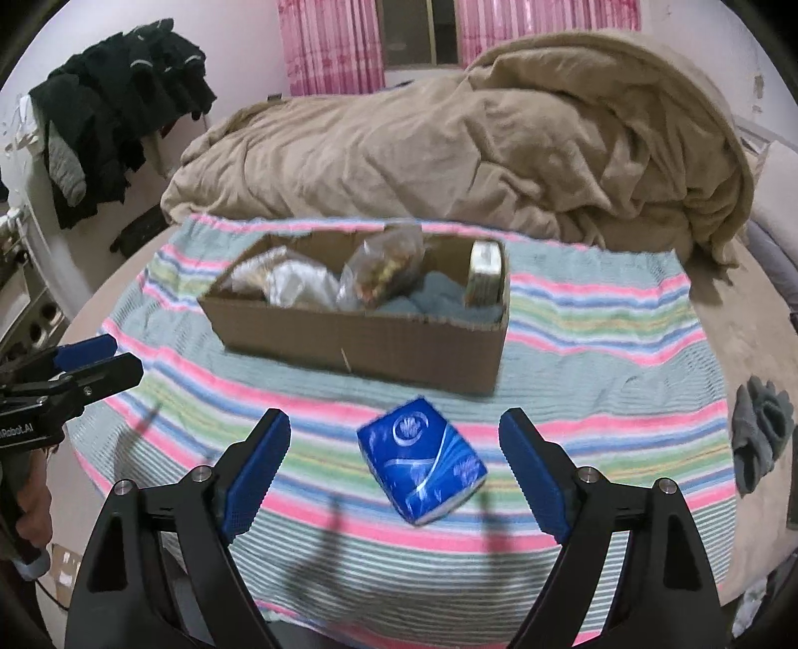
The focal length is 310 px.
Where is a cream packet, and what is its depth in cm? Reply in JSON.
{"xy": [485, 272], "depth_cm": 21.6}
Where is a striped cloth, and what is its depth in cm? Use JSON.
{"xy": [599, 360], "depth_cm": 23.3}
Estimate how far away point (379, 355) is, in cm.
21.5
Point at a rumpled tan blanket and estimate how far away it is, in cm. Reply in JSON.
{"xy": [449, 150], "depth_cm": 34.5}
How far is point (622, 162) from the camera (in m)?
0.27
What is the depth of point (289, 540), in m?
0.15
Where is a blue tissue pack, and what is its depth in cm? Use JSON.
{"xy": [422, 465], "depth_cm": 17.0}
